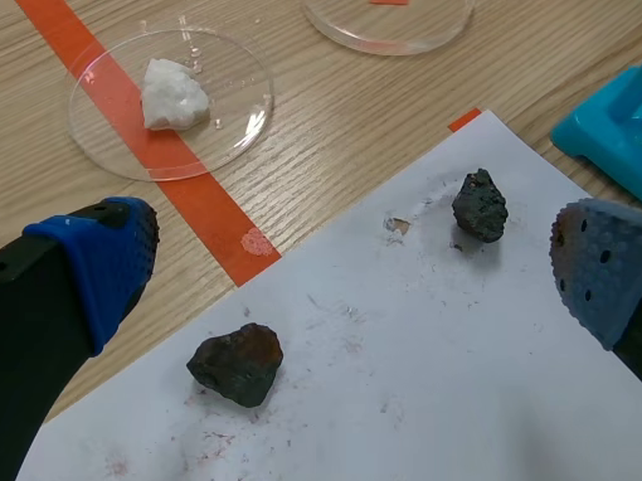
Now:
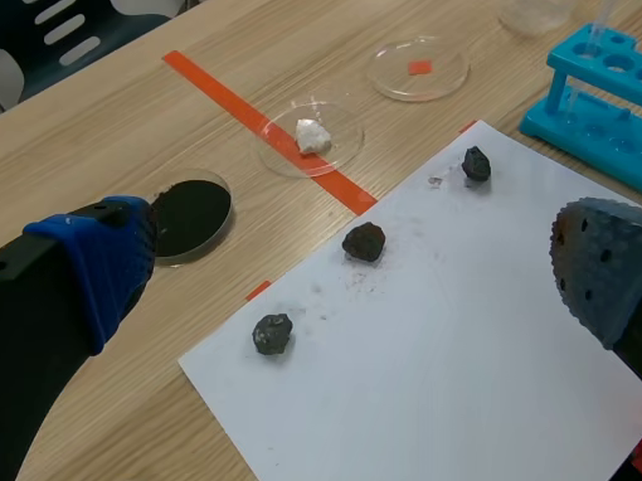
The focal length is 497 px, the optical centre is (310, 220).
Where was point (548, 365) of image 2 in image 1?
out of view
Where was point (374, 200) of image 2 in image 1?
[274, 253]
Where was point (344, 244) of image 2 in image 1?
[192, 368]
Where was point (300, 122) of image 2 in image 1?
[152, 66]
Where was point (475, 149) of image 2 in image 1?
[483, 177]
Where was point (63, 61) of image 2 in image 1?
out of view
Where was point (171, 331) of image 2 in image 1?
out of view
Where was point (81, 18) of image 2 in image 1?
out of view
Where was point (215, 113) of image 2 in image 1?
[6, 21]
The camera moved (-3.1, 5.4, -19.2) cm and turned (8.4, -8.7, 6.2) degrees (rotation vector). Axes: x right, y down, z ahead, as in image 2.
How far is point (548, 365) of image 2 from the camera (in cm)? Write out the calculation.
In image 1: out of view, so can't triangulate
Depth by eye ≈ 28.0 cm
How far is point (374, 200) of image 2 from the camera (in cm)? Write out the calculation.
In image 1: (274, 253)
Lens distortion: small
Corrected for the turn = (274, 253) rotated by (-8.4, 8.7, -6.2) degrees = (358, 327)
Shift in y = 327 - 200 = 127 px
Pixels from centre = 327 - 220 = 107 px
Depth = (focal length × move down - pixels from centre × move ahead) / shift = (497 × 5.4 - 107 × (-19.2)) / 127 = (2683.8 - (-2054.4)) / 127 = 4738.2 / 127 = 37.3 cm
